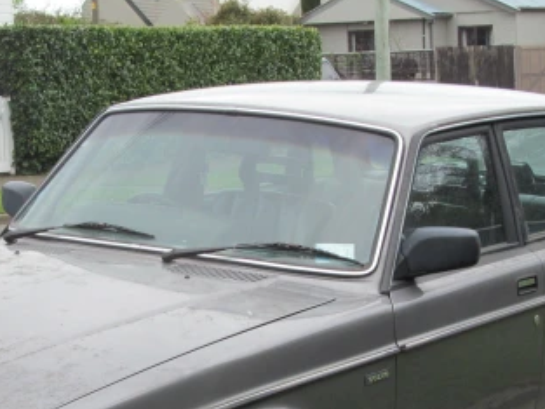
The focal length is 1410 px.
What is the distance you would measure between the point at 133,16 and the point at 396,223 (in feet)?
209

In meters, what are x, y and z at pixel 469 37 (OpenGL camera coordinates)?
(8.42, 7.15, -61.82)

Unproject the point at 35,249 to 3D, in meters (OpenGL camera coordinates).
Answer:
(-0.90, -0.17, -5.34)

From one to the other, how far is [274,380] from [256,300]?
43cm

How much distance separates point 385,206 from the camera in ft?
16.4

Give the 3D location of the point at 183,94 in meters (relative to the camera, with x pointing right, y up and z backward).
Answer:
(-0.37, 0.46, -5.94)

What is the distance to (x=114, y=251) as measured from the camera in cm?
519

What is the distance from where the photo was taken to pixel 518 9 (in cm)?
6000

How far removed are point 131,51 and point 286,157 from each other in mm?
19555

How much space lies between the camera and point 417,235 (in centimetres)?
484

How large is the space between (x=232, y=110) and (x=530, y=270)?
4.29 feet

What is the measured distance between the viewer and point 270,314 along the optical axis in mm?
4467

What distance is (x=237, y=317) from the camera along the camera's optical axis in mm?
4398

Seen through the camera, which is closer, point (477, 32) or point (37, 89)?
point (37, 89)

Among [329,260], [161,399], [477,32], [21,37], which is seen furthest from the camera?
[477,32]

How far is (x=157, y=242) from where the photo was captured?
516 centimetres

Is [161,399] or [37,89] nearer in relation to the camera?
[161,399]

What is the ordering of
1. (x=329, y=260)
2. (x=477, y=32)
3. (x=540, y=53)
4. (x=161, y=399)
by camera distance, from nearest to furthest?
(x=161, y=399) < (x=329, y=260) < (x=540, y=53) < (x=477, y=32)

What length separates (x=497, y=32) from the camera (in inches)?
2391

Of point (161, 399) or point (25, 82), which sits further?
point (25, 82)

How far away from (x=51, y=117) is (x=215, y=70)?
14.1 feet

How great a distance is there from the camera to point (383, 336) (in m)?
4.69

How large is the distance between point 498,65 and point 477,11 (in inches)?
430
